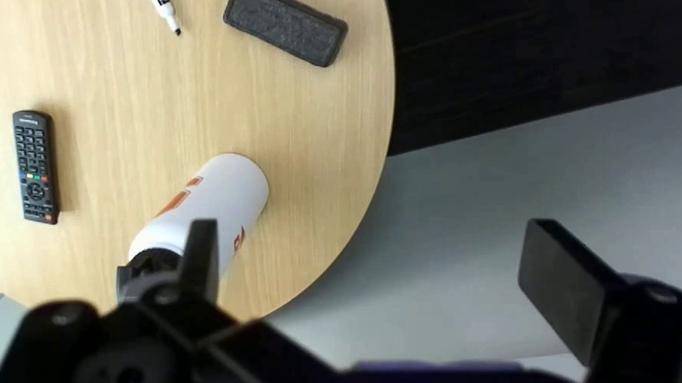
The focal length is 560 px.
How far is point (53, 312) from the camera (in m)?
0.106
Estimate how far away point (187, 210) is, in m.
0.563
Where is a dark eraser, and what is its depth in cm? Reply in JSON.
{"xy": [286, 21], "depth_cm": 59.1}
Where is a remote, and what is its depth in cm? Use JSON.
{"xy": [35, 166], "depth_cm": 74.1}
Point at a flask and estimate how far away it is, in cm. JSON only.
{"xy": [223, 195], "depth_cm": 61.3}
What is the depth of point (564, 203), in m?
0.881
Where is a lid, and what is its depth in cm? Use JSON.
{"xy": [154, 259], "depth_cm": 51.1}
